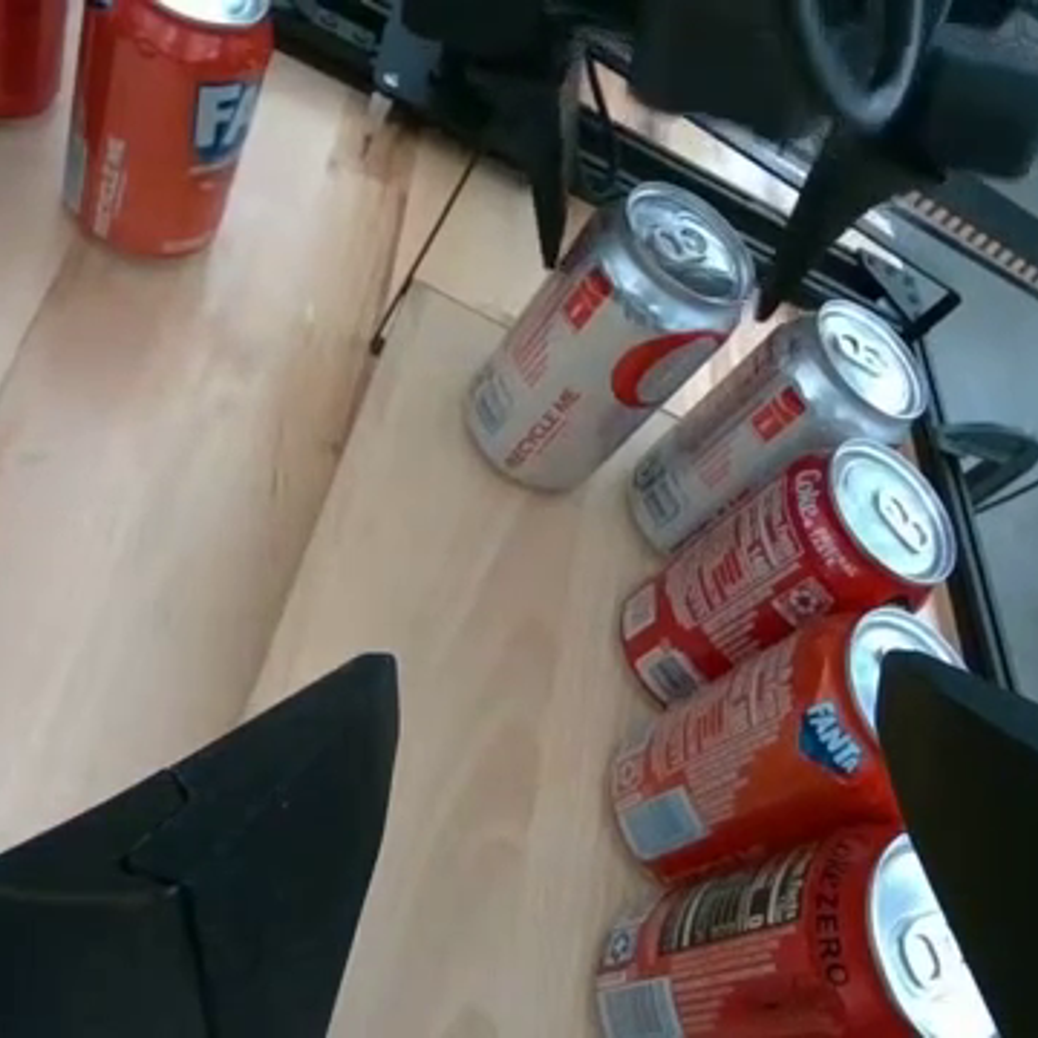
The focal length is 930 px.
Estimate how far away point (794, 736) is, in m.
0.264
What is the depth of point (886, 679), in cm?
10.4
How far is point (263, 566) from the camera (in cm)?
36.7
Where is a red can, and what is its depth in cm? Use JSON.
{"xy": [174, 53], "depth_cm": 32.9}
